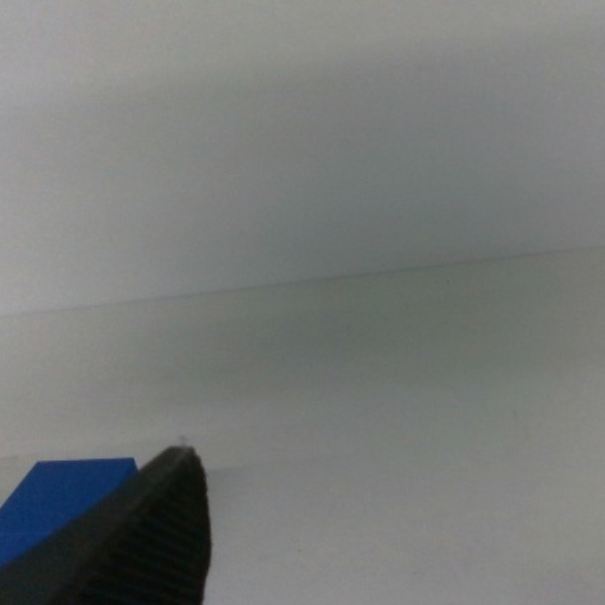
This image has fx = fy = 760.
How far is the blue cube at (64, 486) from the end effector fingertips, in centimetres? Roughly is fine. 29 cm
